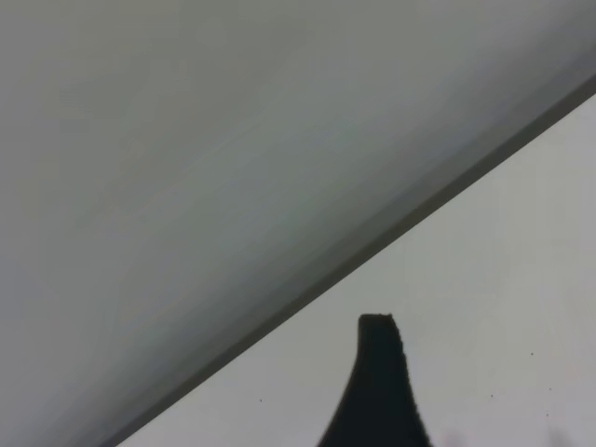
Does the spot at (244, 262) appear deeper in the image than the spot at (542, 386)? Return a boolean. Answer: True
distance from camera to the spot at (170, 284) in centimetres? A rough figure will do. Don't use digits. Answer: Forty-two centimetres.
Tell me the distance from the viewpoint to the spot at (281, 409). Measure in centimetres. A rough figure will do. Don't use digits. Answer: Forty-one centimetres.
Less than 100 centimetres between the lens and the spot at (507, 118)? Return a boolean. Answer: True
